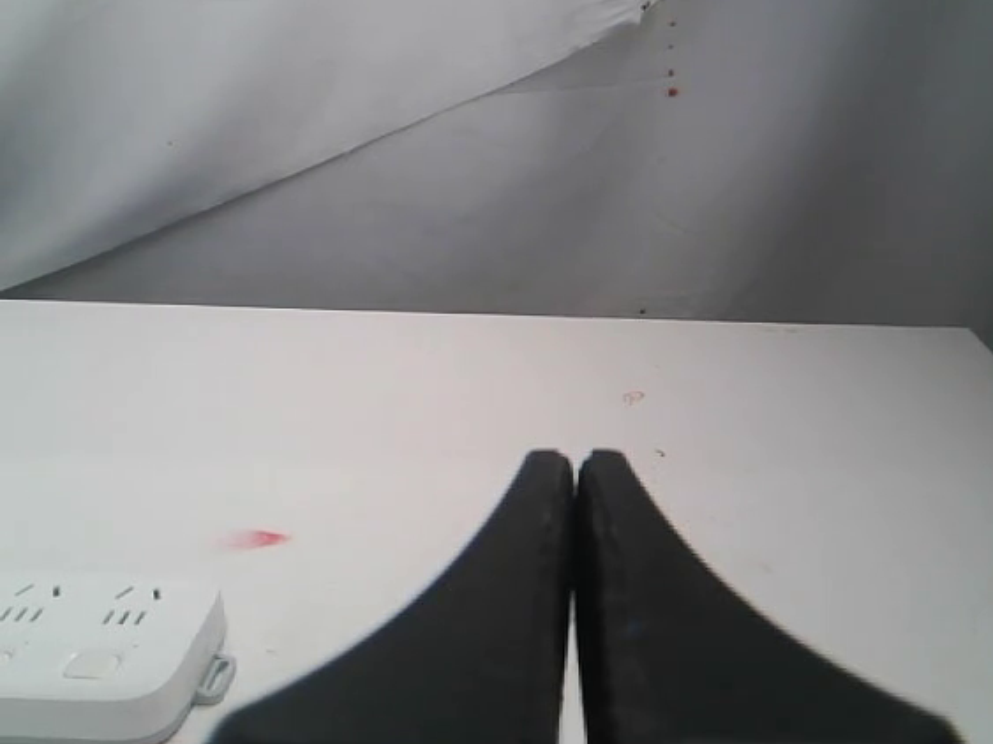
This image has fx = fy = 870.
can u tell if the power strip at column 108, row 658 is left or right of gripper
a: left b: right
a: left

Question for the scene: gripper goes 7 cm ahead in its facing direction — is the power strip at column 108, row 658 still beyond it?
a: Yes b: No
a: Yes

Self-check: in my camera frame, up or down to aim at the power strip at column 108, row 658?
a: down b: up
a: down

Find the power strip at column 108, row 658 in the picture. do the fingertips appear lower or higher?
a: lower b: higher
b: higher

